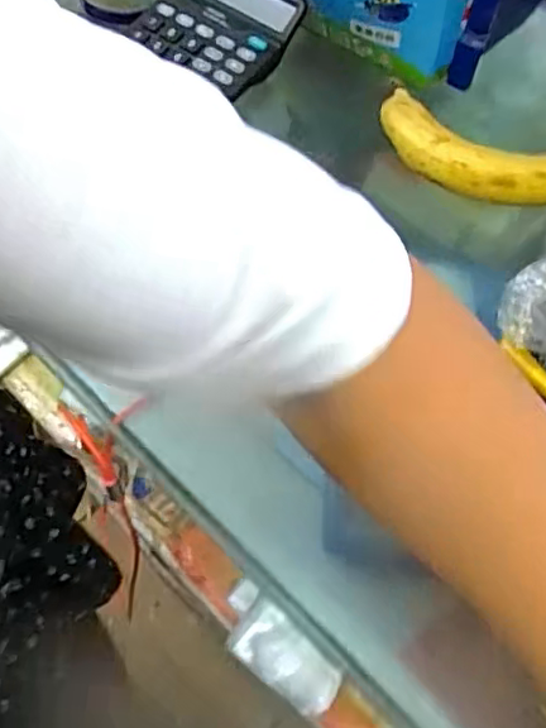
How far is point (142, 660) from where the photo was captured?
1.253 meters

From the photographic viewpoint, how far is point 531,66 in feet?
2.382

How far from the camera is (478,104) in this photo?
78.1 centimetres

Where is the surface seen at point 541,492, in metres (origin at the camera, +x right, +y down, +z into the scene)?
(0.080, 0.037, 0.230)

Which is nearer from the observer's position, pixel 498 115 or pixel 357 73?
pixel 357 73

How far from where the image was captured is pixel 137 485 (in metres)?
0.743

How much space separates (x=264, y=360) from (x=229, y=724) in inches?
45.76

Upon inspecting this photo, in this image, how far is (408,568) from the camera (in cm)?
55.9

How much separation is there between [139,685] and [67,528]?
832 millimetres

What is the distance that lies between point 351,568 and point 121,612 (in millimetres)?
782

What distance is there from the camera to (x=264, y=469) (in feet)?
1.946

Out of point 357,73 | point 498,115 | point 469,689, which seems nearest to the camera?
point 469,689

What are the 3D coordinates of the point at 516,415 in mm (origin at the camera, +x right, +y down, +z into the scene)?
(74, 15, 232)

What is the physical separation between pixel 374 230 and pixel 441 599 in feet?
1.282

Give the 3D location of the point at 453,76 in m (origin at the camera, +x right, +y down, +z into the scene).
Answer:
(0.143, -0.230, 0.562)

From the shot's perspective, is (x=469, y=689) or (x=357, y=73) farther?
(x=357, y=73)

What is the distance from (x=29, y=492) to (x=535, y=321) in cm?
34.2

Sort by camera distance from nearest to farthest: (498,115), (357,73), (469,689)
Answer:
(469,689) < (357,73) < (498,115)

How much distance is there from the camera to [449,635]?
21.23 inches

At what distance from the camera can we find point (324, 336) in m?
0.211

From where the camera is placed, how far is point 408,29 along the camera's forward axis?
52.0 cm

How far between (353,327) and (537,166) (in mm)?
335
